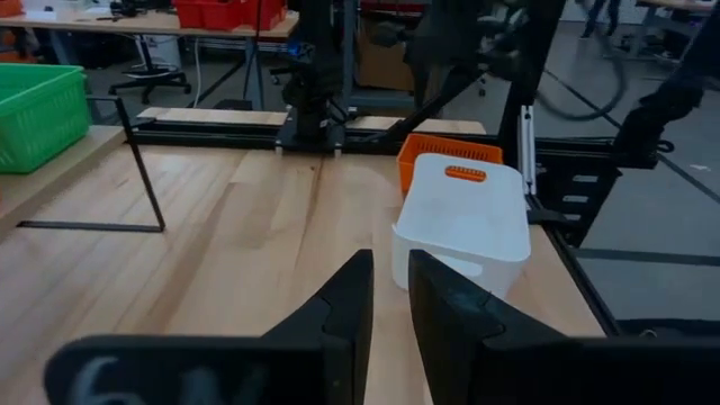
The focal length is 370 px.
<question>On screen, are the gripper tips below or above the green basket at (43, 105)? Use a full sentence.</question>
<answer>The gripper tips appear below the green basket at (43, 105) in the photo.</answer>
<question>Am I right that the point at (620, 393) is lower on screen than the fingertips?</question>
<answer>Yes.</answer>
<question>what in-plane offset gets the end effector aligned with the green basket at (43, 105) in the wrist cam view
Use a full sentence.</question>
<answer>Move 28.5 centimetres to the left and 3.1 centimetres up to align with the green basket at (43, 105).</answer>
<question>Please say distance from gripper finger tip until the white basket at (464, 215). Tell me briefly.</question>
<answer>About 43.2 centimetres straight-line.</answer>
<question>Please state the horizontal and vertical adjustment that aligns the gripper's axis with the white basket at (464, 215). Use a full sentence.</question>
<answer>It's 13.3 centimetres to the right and 13.4 centimetres down in the gripper's frame.</answer>
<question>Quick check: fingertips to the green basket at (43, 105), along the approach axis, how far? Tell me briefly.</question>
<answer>Approximately 22.3 centimetres.</answer>
